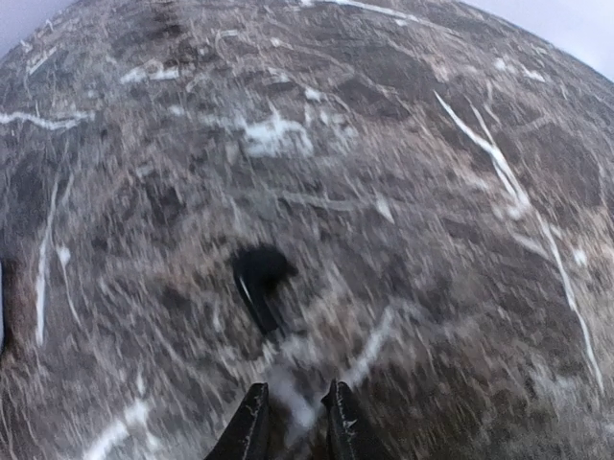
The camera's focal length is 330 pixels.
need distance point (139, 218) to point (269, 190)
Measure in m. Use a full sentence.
The direct distance between point (139, 218) and point (269, 190) works out to 0.058 meters.

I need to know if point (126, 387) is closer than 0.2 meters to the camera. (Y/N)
Y.

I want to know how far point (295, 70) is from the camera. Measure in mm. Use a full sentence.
Point (295, 70) appears at a camera distance of 171 millimeters.

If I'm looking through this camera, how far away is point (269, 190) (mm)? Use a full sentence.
Point (269, 190) sits 134 millimeters from the camera.

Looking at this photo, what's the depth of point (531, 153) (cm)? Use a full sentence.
Point (531, 153) appears at a camera distance of 14.1 centimeters.

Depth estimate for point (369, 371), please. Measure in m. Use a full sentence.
The camera sees point (369, 371) at a depth of 0.101 meters.

